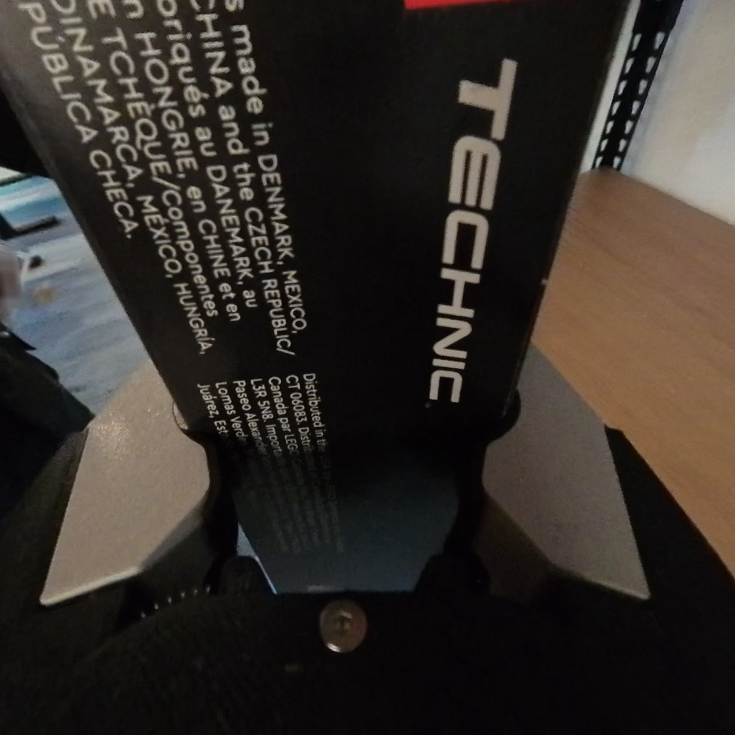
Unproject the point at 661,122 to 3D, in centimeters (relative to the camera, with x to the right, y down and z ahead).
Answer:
(46.6, -39.3, 63.6)

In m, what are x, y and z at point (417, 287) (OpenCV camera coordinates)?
(0.008, -0.013, 0.064)

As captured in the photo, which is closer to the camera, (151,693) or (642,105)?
(151,693)

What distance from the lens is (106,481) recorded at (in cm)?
7.3

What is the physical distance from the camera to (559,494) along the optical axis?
0.242 ft

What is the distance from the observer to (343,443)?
87 millimetres

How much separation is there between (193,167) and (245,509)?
8.0 cm

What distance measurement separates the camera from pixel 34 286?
6.416 ft

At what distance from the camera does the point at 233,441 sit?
0.09 m

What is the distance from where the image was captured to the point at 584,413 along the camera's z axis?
0.299 feet

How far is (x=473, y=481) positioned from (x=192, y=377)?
2.21 inches

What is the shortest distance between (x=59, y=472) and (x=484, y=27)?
0.10 metres

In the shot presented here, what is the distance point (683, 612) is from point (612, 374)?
469mm

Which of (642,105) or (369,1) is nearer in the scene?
(369,1)

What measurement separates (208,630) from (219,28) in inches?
2.80

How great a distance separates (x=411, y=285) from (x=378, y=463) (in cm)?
4.5

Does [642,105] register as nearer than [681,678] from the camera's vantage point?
No

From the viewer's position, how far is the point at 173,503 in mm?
69

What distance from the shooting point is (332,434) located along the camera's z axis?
0.278 feet

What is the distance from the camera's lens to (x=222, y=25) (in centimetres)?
4.1

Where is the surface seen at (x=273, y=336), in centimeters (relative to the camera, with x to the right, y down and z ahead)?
(-1.7, -0.6, 6.9)
